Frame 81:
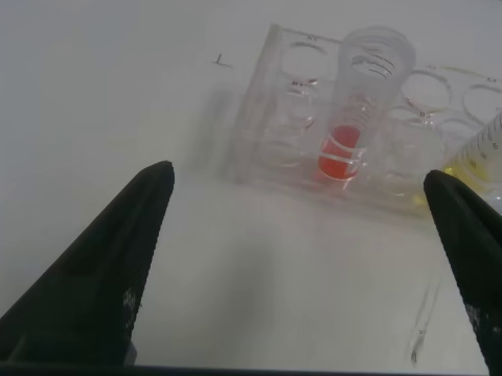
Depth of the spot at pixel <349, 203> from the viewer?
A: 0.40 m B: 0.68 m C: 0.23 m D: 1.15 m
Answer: C: 0.23 m
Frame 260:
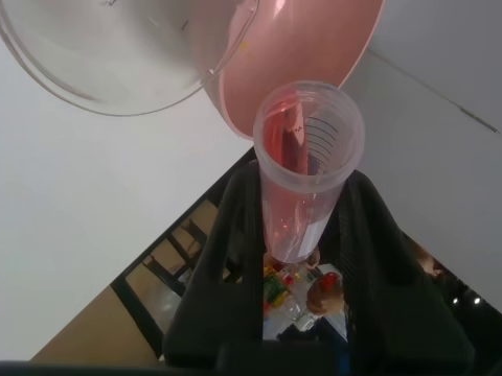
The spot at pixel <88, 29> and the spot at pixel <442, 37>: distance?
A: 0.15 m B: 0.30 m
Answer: B: 0.30 m
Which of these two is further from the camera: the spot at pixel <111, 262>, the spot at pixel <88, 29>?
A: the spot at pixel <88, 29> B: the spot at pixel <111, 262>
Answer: B: the spot at pixel <111, 262>
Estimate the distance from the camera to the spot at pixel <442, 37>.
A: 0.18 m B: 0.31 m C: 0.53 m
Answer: B: 0.31 m
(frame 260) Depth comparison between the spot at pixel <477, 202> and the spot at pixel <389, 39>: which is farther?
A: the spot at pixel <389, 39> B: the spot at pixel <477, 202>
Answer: B: the spot at pixel <477, 202>
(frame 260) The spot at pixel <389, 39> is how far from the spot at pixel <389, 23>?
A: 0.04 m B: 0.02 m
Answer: B: 0.02 m
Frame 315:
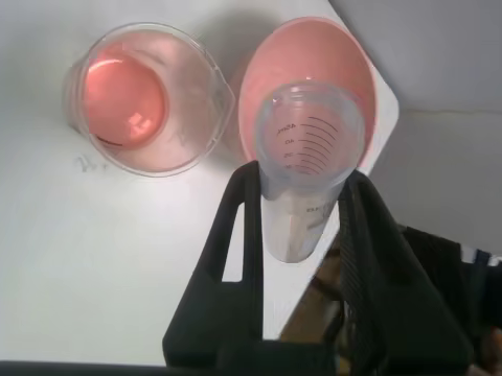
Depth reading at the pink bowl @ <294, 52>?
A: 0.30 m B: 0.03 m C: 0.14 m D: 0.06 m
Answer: A: 0.30 m
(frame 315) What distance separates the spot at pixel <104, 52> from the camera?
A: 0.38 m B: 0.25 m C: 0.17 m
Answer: B: 0.25 m
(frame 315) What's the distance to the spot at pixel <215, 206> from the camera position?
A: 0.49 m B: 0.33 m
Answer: B: 0.33 m
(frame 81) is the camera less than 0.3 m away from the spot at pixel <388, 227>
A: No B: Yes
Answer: B: Yes
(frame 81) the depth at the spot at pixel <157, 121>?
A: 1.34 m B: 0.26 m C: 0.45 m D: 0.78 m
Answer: B: 0.26 m
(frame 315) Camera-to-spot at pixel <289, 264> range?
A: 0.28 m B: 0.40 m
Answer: B: 0.40 m
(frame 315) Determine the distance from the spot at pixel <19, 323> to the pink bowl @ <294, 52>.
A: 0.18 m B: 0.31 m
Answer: B: 0.31 m
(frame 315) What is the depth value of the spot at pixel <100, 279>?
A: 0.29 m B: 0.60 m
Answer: A: 0.29 m
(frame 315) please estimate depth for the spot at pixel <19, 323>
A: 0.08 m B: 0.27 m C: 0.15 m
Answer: B: 0.27 m
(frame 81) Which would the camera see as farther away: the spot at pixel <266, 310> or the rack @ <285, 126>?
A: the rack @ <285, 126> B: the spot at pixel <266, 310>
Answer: A: the rack @ <285, 126>
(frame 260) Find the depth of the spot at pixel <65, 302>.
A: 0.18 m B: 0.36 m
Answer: B: 0.36 m
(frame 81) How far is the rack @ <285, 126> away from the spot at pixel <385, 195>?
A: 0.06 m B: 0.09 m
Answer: B: 0.09 m
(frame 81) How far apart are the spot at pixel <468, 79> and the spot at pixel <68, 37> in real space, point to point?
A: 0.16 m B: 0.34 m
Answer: B: 0.34 m
